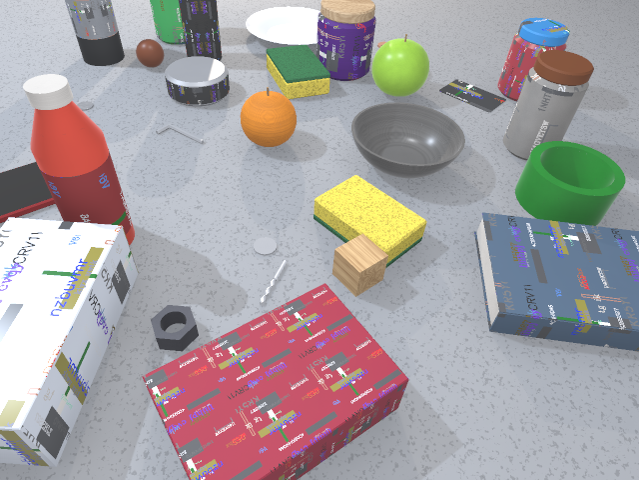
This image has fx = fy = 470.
[INFO] the surface at (365, 50) camera depth: 27.0 inches
[INFO] distance from camera to the can at (197, 81): 24.3 inches
[INFO] the nut at (171, 319) depth value: 15.4 inches
[INFO] the nut at (171, 319) → the cube at (359, 264) length: 6.5 inches
